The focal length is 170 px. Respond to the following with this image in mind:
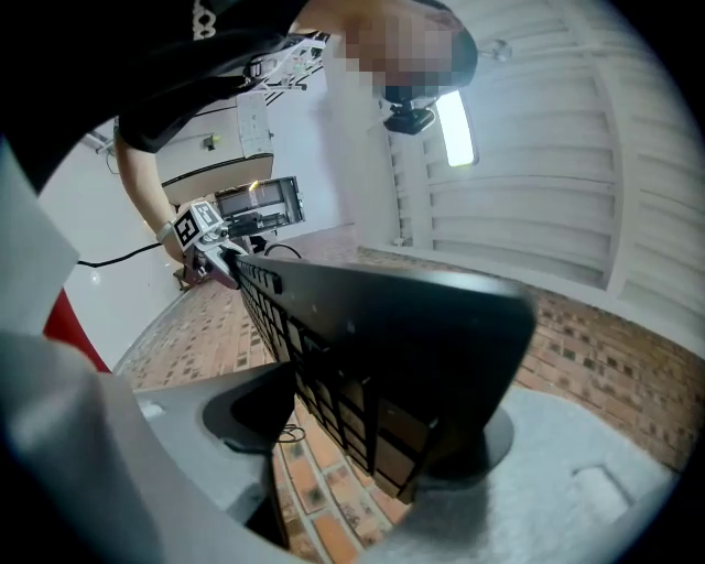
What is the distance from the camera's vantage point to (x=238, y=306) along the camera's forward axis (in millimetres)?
883

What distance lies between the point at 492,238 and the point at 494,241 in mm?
59

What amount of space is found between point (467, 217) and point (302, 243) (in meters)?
1.677

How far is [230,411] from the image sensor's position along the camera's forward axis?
0.181 ft

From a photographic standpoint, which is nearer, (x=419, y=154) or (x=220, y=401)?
(x=220, y=401)

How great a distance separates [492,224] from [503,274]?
2.724 ft

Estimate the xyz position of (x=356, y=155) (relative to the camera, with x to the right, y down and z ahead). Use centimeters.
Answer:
(3.9, -136.9, 154.1)

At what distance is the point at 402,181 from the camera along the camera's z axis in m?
1.472

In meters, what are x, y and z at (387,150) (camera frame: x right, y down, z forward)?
(0.383, -1.469, 1.542)

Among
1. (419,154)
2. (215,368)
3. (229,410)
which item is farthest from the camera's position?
(419,154)

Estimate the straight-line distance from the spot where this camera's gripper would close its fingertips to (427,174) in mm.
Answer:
1789

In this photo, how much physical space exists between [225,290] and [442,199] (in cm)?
208.6

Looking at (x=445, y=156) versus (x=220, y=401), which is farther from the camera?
(x=445, y=156)

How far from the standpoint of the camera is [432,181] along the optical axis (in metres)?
1.345

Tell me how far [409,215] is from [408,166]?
494 millimetres

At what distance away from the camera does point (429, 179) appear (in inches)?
53.32

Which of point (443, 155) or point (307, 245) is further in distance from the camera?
point (307, 245)

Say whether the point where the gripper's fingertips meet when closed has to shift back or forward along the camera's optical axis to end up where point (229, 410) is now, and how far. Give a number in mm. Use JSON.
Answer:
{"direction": "back", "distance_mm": 51}

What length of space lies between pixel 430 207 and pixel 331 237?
1.075 m

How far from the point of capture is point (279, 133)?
7.872ft

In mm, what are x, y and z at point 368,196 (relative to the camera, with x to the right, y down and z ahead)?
(180, -981, 1770)

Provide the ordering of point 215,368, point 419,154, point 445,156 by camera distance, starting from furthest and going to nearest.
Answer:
point 419,154
point 445,156
point 215,368

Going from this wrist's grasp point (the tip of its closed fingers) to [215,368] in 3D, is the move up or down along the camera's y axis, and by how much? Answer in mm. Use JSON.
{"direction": "down", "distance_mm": 289}

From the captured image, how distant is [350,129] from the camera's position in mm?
1398

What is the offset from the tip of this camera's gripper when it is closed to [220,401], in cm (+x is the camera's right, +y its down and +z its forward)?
(-5.5, 0.3, -5.1)

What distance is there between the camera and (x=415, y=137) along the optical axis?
120.2 cm

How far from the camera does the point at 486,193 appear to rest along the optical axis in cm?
101.2
